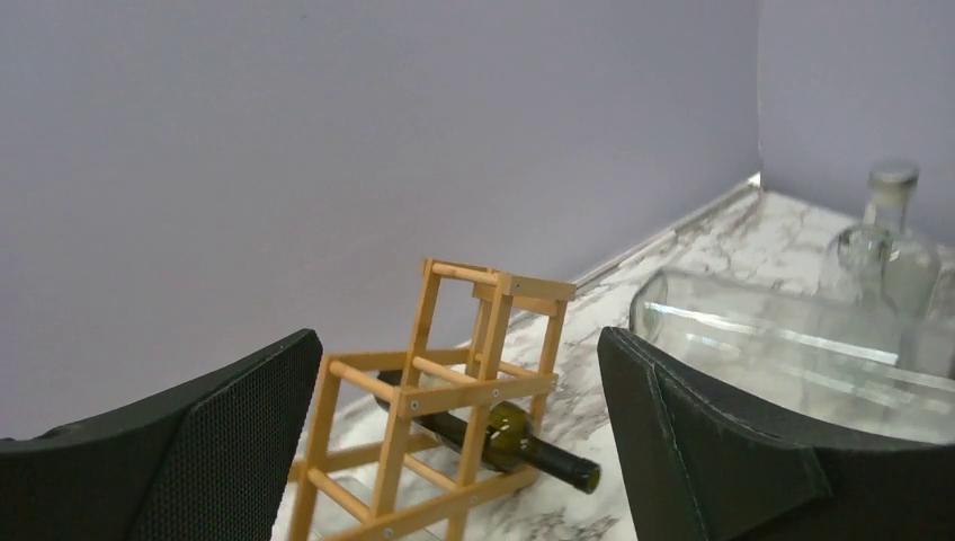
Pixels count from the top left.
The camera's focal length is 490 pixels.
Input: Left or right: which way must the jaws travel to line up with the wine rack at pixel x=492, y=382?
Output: Going by the photo, right.
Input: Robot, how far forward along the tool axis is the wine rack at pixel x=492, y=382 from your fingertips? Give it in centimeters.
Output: Close to 14.1 cm.
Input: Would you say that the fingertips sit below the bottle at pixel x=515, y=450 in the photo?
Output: No.
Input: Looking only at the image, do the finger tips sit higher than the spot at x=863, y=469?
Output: Yes.
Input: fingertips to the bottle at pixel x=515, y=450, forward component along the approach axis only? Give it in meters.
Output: 0.101 m in the pointing direction.
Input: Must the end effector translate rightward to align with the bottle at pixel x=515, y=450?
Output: Yes.
